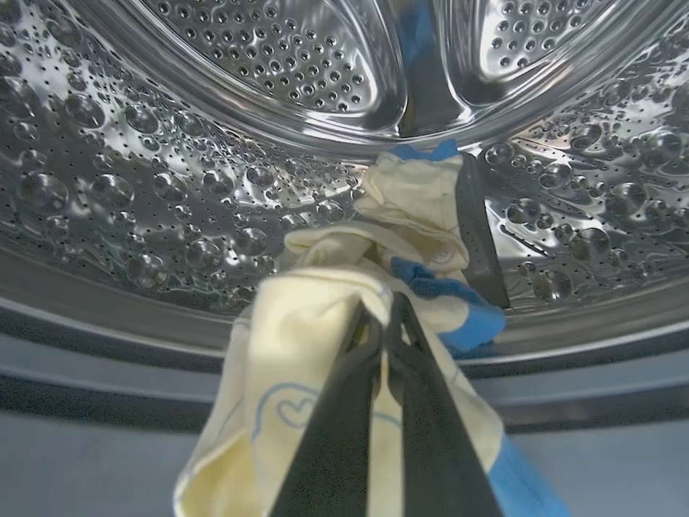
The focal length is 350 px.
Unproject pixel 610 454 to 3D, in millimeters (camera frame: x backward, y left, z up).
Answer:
(-118, -97, -72)

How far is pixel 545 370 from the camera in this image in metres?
0.15

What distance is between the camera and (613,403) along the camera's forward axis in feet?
0.41

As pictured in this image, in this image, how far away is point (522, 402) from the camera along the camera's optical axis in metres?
0.14

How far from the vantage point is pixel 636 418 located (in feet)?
0.39

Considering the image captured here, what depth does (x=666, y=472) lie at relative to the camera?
10.6 centimetres

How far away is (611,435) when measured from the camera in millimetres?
120

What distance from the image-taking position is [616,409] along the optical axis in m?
0.12

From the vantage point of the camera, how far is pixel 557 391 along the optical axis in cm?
13.7

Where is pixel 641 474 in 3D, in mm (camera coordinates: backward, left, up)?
(-110, -103, -76)

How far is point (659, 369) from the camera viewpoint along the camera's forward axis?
0.394 ft
